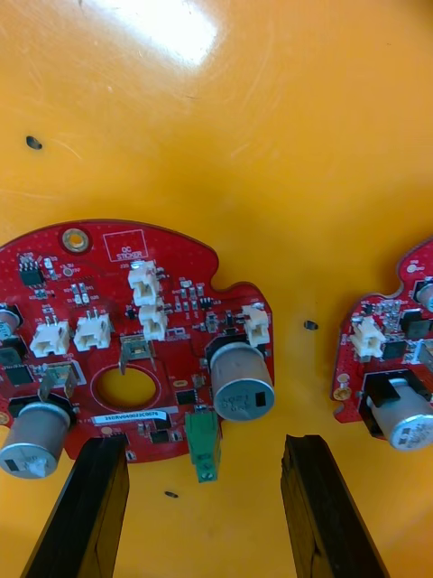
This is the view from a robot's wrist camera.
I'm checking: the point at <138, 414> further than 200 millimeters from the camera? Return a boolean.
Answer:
false
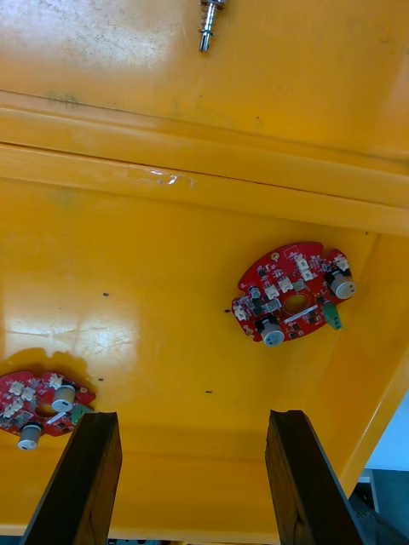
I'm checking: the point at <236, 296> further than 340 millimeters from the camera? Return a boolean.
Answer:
false
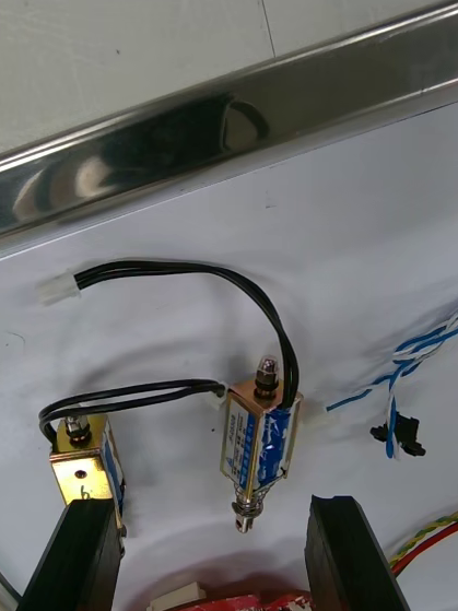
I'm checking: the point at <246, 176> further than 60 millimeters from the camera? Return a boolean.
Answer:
true
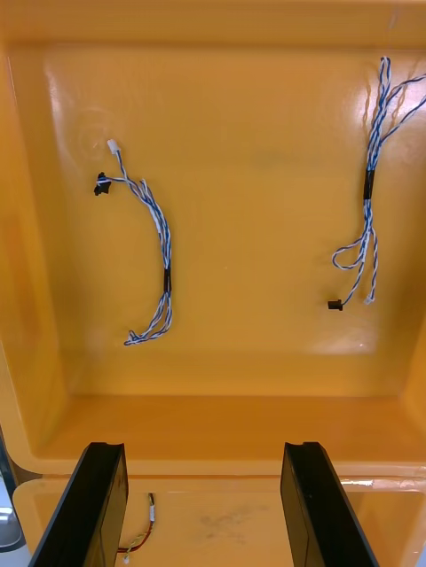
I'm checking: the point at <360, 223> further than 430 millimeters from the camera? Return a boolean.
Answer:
false
